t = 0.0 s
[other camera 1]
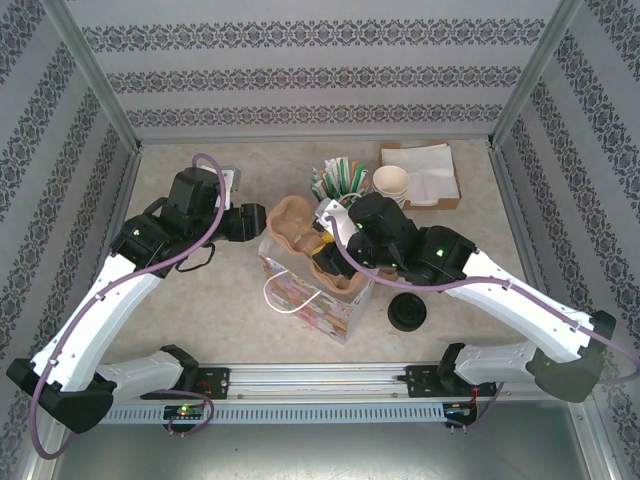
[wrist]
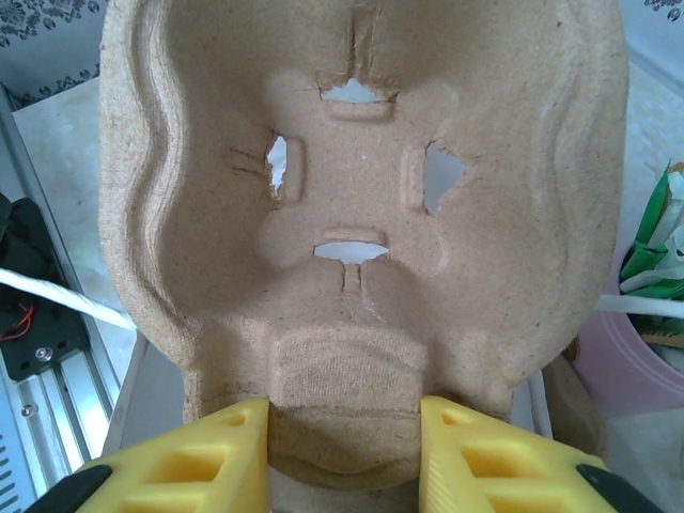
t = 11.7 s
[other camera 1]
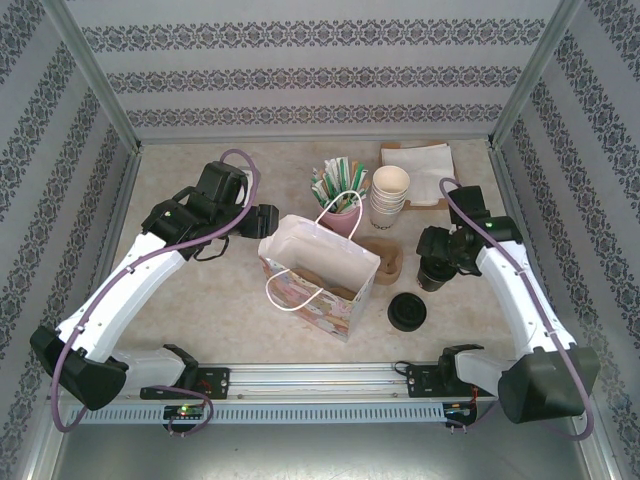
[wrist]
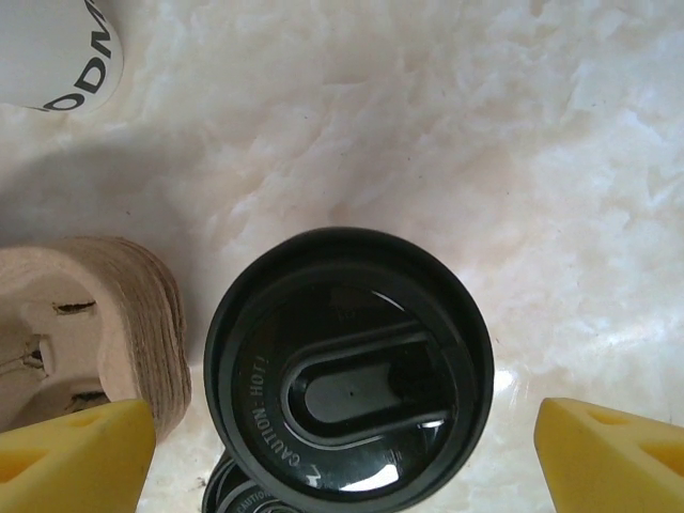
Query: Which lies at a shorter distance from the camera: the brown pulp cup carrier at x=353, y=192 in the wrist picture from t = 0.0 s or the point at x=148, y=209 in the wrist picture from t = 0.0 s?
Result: the point at x=148, y=209 in the wrist picture from t = 0.0 s
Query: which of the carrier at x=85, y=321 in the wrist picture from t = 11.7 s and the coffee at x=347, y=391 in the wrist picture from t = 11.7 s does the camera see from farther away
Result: the carrier
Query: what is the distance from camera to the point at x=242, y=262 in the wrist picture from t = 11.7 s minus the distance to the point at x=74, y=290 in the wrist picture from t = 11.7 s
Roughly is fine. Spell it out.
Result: eight centimetres
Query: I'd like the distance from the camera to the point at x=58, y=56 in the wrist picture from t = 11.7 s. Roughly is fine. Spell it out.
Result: eighteen centimetres
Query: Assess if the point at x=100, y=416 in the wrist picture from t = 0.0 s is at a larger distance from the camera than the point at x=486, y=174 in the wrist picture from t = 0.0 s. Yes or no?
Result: yes
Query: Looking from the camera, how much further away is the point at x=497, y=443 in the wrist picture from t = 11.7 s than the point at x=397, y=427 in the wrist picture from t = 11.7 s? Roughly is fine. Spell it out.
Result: twelve centimetres
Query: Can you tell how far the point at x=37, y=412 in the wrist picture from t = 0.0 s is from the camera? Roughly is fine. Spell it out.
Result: thirty-seven centimetres
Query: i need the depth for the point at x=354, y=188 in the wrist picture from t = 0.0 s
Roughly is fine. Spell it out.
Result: eleven centimetres
